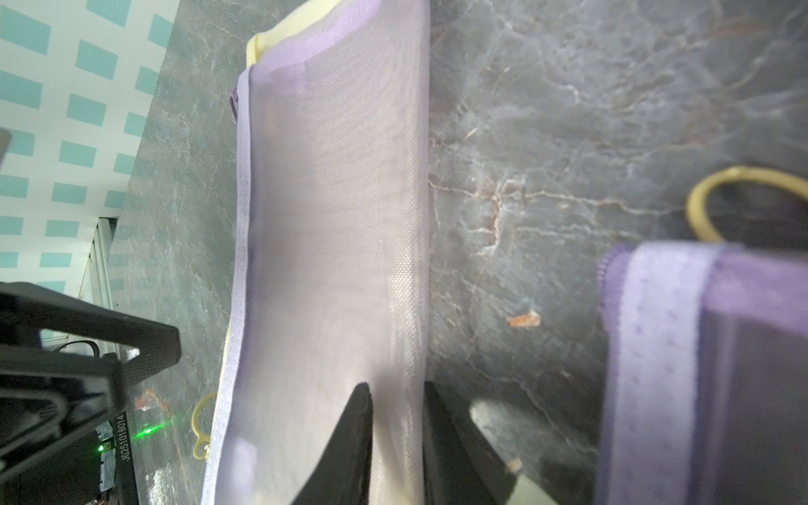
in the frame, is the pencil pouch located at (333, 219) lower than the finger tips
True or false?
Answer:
False.
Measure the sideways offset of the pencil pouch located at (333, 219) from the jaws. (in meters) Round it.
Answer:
Looks like 0.03 meters left.
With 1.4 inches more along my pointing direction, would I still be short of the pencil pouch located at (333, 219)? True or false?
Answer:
true
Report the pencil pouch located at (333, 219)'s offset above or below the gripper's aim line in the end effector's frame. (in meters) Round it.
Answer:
Move the gripper 0.04 meters up.
